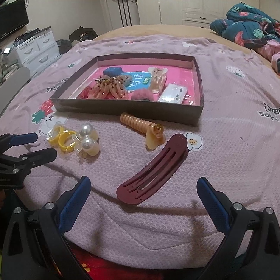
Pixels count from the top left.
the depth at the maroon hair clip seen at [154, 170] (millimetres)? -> 155 mm
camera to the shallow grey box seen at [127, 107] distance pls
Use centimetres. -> 19.9 cm
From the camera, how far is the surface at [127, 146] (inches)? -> 7.3 in
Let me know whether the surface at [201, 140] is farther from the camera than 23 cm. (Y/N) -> N
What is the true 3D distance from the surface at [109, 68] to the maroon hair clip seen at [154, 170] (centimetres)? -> 27.4 cm
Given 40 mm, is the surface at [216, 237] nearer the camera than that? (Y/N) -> N
